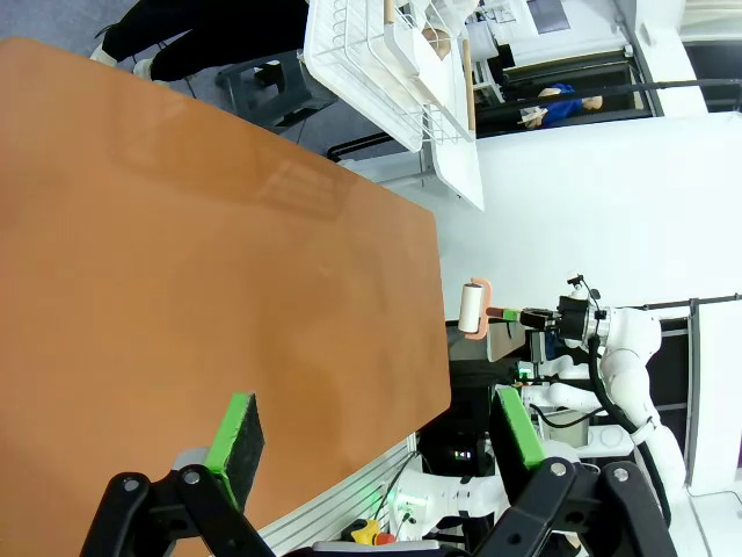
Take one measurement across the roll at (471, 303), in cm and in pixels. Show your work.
True size ≈ 11.0 cm
Endpoints: (467, 332), (474, 283)
Apparent size = √((474 - 467)² + (332 - 283)²) = 49 px
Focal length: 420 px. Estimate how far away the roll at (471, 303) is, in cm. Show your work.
Depth = focal length · true size / apparent size = 420 · 11.0 / 49 = 94.3 cm
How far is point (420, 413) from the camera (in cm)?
101.2
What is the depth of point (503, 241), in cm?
208.5
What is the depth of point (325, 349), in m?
0.702
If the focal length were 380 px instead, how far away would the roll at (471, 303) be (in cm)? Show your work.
Depth = focal length · true size / apparent size = 380 · 11.0 / 49 = 85.3 cm
